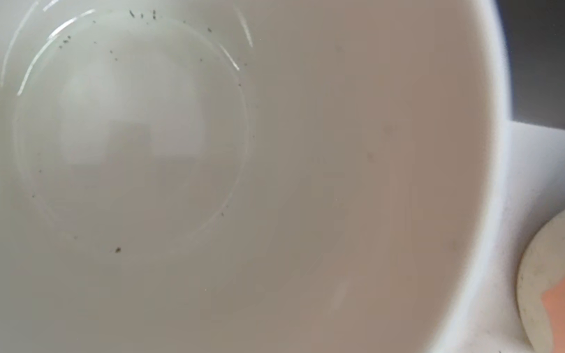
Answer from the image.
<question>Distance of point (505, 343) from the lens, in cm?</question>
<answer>Looks like 25.9 cm.</answer>
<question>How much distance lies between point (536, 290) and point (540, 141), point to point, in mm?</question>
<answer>Roughly 64 mm.</answer>
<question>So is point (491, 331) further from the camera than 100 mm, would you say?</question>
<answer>yes</answer>
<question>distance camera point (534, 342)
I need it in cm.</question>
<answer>About 24.6 cm from the camera.</answer>
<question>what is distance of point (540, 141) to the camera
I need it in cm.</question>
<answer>25.2 cm or so.</answer>
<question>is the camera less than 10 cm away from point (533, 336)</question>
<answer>no</answer>
